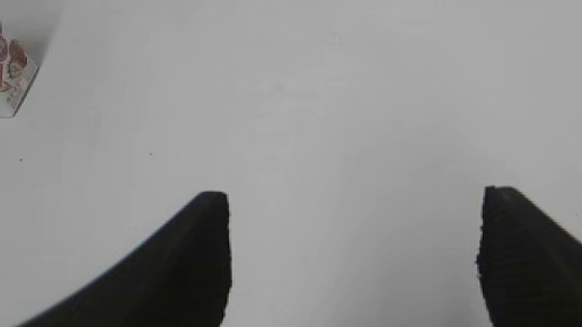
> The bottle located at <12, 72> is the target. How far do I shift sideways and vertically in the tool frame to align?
25.5 centimetres left / 7.3 centimetres down
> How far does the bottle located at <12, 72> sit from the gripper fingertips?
about 40.4 centimetres
